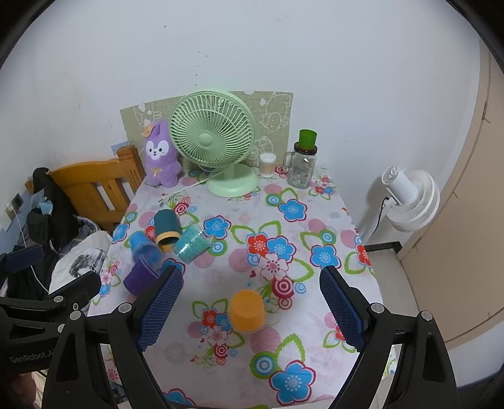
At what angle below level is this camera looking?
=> 43 deg
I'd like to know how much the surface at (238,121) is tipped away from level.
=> 80 deg
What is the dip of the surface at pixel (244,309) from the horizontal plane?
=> 1 deg
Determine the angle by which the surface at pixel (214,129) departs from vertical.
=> 3 deg
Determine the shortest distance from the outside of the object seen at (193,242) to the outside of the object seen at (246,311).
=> 0.151 m
